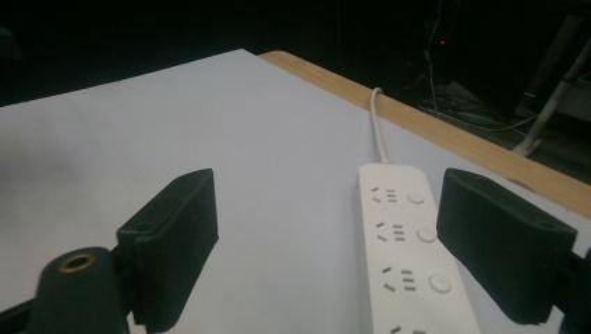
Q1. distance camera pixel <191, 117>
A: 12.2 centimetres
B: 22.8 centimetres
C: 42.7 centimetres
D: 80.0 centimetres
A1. C

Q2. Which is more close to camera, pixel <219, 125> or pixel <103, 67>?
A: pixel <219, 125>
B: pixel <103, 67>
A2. A

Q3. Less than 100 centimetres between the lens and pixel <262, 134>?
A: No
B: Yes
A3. B

